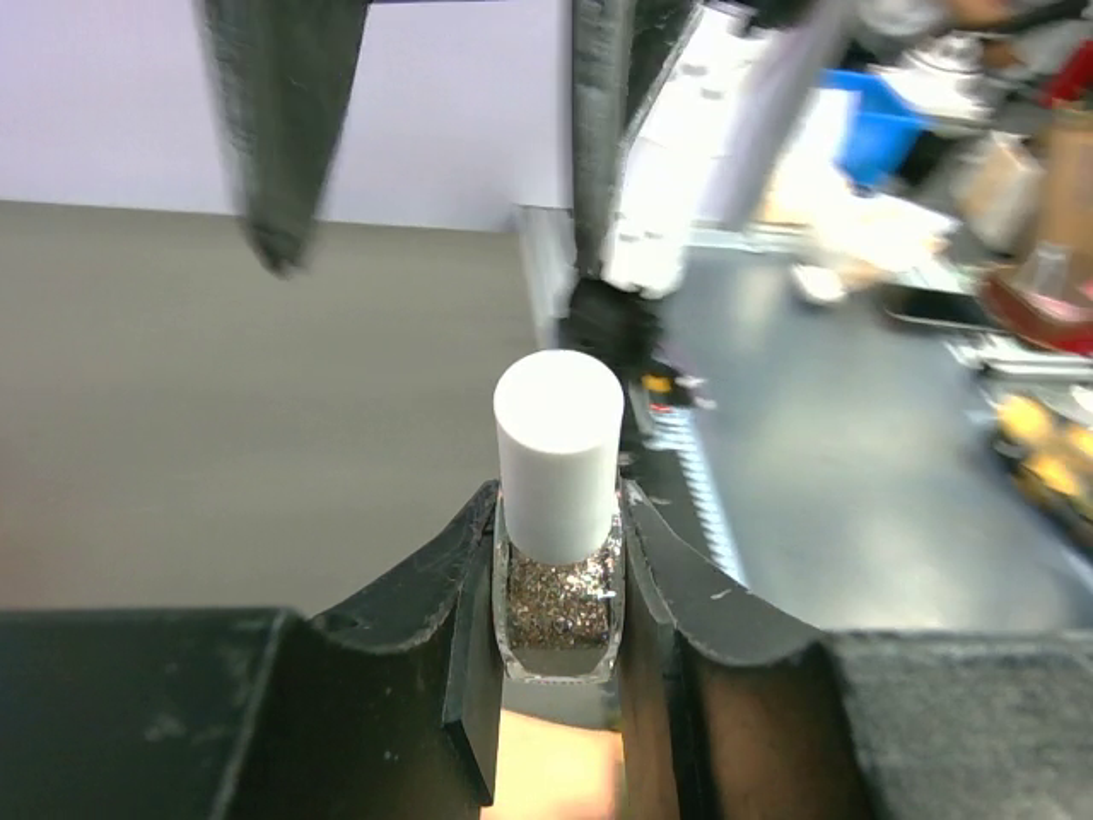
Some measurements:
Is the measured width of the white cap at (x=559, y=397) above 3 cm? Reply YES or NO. NO
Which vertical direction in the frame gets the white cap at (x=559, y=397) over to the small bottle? down
